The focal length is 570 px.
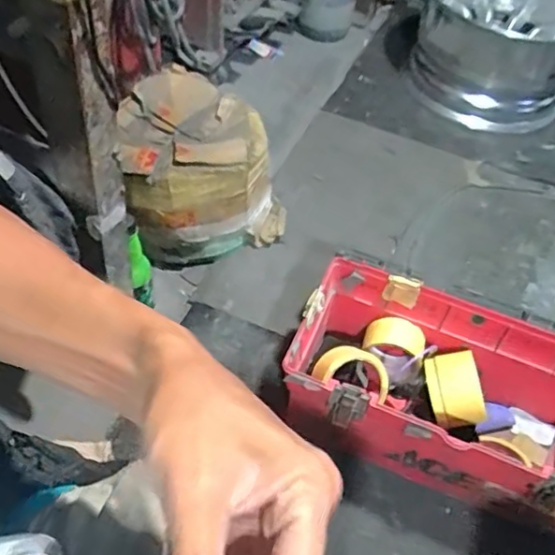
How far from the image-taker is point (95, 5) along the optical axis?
478mm

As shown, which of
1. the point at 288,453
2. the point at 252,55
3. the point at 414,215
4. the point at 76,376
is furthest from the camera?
the point at 252,55

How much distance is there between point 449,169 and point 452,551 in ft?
2.52

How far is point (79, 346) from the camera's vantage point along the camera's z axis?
0.972 ft

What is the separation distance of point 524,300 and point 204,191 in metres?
0.57

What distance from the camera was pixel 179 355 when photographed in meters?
0.26

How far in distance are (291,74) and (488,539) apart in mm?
1201

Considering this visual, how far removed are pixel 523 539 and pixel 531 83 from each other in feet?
2.95

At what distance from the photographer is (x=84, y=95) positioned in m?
0.52

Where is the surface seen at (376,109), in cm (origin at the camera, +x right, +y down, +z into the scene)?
(23.5, -39.7, 134.2)

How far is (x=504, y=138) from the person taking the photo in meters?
1.28

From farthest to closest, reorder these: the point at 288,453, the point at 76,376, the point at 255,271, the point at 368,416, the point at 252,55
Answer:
the point at 252,55 → the point at 255,271 → the point at 368,416 → the point at 76,376 → the point at 288,453

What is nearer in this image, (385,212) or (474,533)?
(474,533)

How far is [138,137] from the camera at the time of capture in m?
0.89

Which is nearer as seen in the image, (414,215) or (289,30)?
(414,215)

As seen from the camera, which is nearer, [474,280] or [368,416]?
[368,416]

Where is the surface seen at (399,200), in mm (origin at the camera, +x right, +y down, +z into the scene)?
(236, -149, 1098)

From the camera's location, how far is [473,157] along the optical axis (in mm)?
1220

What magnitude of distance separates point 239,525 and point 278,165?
3.267 ft

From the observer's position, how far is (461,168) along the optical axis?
1201 mm

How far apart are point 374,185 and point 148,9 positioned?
0.52 meters

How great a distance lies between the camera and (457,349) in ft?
2.57

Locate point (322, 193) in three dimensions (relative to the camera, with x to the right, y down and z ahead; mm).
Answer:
(89, -166, 1119)
